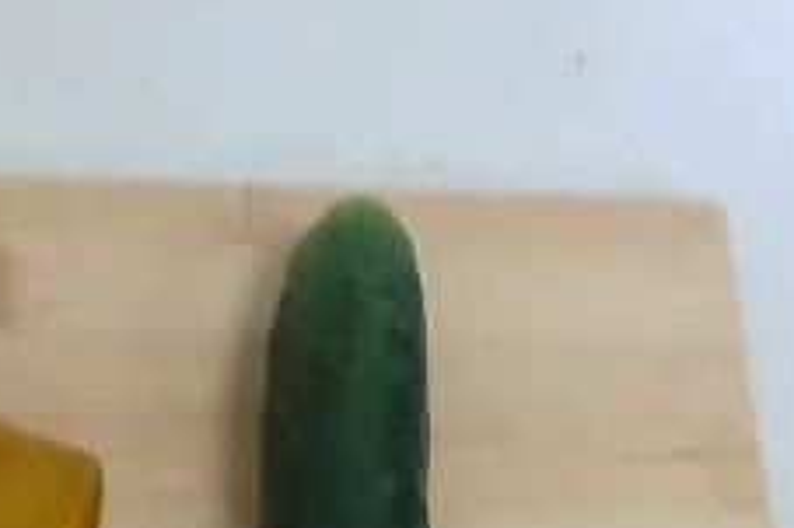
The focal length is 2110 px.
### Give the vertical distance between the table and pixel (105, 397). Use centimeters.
1.5 centimeters.

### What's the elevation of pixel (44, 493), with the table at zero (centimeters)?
5.7 centimeters.

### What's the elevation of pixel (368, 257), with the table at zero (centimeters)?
5.0 centimeters.

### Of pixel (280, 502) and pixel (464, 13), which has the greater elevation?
Pixel (280, 502).

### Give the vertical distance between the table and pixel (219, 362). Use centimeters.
1.6 centimeters.

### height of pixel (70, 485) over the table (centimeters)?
5.5 centimeters.

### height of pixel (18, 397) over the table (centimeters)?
1.5 centimeters.

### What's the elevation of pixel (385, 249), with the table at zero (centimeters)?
4.8 centimeters.

